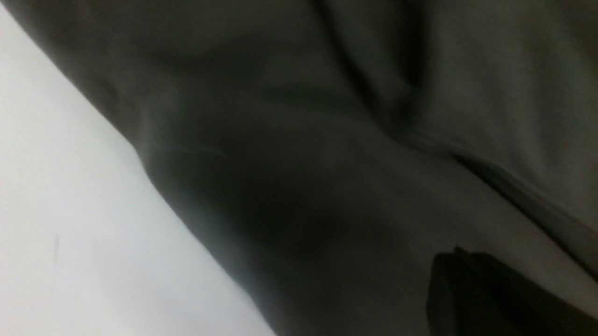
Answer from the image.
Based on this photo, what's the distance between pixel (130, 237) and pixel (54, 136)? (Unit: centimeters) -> Around 6 centimeters, point to point.
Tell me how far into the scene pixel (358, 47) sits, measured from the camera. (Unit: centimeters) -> That's 18 centimeters.
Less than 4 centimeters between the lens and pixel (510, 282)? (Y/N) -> N
